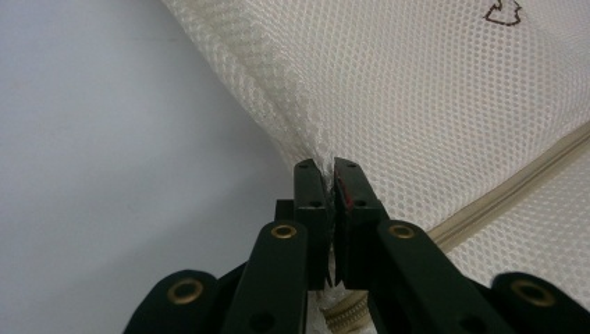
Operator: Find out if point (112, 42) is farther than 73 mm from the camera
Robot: Yes
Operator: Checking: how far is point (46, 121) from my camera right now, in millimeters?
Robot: Maybe 137 mm.
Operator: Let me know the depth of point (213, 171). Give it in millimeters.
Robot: Close to 143 mm.
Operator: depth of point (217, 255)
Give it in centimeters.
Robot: That's 13.0 cm.
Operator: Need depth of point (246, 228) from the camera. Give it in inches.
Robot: About 5.4 in.
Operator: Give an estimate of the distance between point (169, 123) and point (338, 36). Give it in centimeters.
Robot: About 11.5 cm apart.
